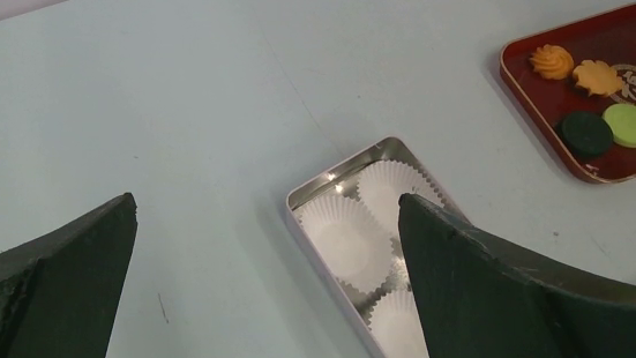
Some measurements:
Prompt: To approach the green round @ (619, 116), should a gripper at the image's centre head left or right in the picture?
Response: Right.

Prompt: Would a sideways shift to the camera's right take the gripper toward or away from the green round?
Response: Toward.

